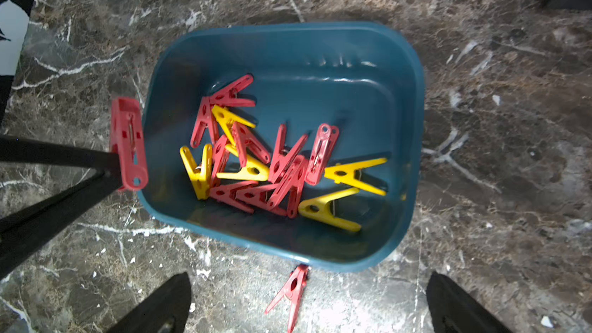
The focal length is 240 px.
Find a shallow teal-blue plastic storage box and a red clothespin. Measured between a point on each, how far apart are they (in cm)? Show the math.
Shallow teal-blue plastic storage box: at (338, 73), depth ≈ 23.6 cm
Red clothespin: at (127, 144), depth ≈ 14.6 cm
Gap across the image ≈ 15.5 cm
Depth gap = 23.6 - 14.6 = 9.0 cm
Total distance = √(gap across the image² + depth gap²) = √(15.5² + 9.0²) = 17.9 cm
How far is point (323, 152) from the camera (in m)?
0.218
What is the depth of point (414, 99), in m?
0.160
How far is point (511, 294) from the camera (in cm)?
18.0
